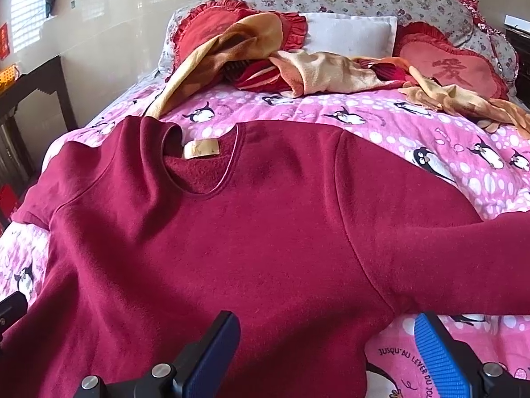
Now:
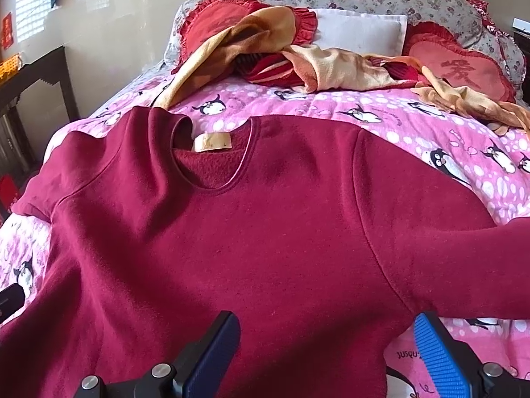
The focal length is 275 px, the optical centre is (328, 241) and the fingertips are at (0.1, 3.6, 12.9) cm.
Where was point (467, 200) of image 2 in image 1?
[451, 197]
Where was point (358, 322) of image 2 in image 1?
[339, 318]
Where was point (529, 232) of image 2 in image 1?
[518, 227]
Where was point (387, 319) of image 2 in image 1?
[368, 315]
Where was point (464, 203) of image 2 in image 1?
[448, 199]
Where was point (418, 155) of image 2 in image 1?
[401, 154]
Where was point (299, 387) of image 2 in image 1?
[280, 382]
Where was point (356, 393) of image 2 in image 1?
[336, 389]
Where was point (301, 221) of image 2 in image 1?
[285, 222]
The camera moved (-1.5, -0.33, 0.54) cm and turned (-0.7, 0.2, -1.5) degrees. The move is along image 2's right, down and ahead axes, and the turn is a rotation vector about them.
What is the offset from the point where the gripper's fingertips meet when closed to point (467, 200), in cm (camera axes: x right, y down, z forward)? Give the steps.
Same point in image 1: (451, 197)
Lens distortion: too large to triangulate
Estimated depth ≈ 24.0 cm
Right of the camera ≈ 13.5 cm
Down from the camera ≈ -4.0 cm
Offset = (right, down, depth) - fingertips = (13.5, -4.0, 24.0) - (0.1, 3.6, 12.9) = (13.4, -7.6, 11.1) cm
Between the fingers? no
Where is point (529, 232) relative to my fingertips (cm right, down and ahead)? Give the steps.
Same point in image 1: (518, 227)
Lens distortion: too large to triangulate
Estimated depth ≈ 21.1 cm
Right of the camera ≈ 19.2 cm
Down from the camera ≈ -0.9 cm
Offset = (right, down, depth) - fingertips = (19.2, -0.9, 21.1) - (0.1, 3.6, 12.9) = (19.1, -4.5, 8.2) cm
Between the fingers? no
